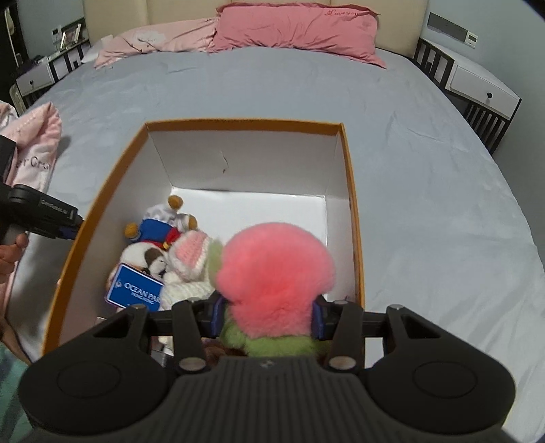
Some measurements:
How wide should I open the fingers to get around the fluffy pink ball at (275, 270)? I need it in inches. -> ~2.3 inches
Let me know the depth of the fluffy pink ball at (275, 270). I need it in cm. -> ~12.0 centimetres
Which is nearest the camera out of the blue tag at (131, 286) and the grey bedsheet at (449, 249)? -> The blue tag
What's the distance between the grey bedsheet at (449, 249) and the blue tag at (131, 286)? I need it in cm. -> ~39.9 centimetres
